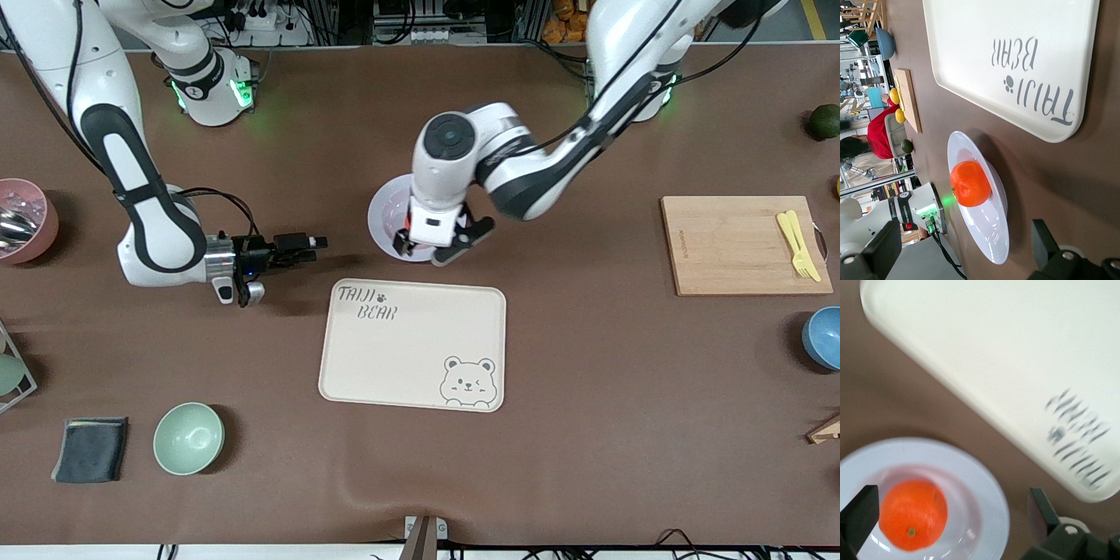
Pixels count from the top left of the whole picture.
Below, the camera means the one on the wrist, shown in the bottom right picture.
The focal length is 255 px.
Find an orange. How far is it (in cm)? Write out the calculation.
Location: (914, 515)
Endpoints: (886, 536), (942, 493)
Size in pixels = sqrt((942 - 886)**2 + (536 - 493)**2) = 71 px
Real size ~ 6.9 cm
Depth = focal length * real size / size in pixels = 255 * 6.9 / 71 = 24.8 cm
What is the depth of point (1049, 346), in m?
0.276
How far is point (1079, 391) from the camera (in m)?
0.289
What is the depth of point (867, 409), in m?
0.282
